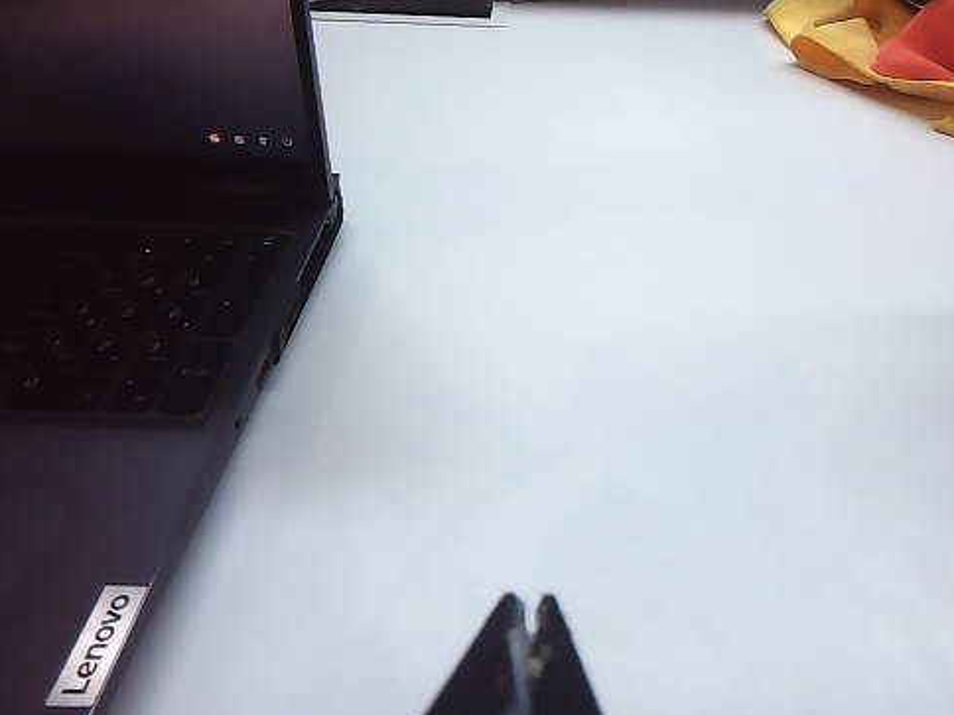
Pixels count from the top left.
**Question:** hmm, the laptop... left of my hand or right? Reply in plain English.
**Answer:** Pretty sure it's left.

**Question:** How far ahead, along the approach direction, is the laptop from the gripper fingers? Reply in plain English.
**Answer:** Around 26.6 cm to go.

